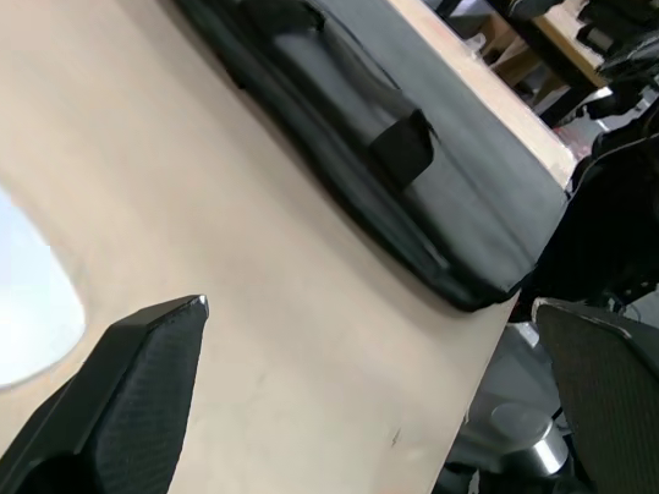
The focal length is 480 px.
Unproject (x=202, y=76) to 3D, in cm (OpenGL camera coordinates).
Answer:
(-8.7, 11.6, -33.3)

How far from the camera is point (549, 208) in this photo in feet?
1.472

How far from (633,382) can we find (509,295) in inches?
10.59

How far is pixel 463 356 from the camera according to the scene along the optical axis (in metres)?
0.293

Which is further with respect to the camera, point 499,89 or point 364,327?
point 499,89

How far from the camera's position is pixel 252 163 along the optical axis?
0.303m

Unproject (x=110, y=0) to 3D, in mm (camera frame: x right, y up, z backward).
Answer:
(-151, 170, -335)

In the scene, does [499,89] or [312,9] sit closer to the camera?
[312,9]

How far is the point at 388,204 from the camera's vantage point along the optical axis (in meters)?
0.329

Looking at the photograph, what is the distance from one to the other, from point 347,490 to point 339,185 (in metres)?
0.191

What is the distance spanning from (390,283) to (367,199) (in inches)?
2.36

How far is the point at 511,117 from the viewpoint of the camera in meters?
0.591

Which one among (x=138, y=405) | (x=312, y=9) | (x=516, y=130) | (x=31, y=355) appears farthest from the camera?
(x=516, y=130)

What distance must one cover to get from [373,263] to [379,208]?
42 mm

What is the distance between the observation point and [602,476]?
76 mm

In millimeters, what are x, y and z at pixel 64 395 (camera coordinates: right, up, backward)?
(-35, -20, -62)

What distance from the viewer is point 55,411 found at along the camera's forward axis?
0.198 ft

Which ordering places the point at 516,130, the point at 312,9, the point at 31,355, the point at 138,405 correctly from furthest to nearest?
the point at 516,130
the point at 312,9
the point at 31,355
the point at 138,405

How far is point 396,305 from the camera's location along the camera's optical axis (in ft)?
0.963

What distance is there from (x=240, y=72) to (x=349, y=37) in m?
0.116

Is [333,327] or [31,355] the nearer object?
[31,355]

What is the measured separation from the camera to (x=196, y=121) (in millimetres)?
300

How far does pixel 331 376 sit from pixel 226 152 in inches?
5.93
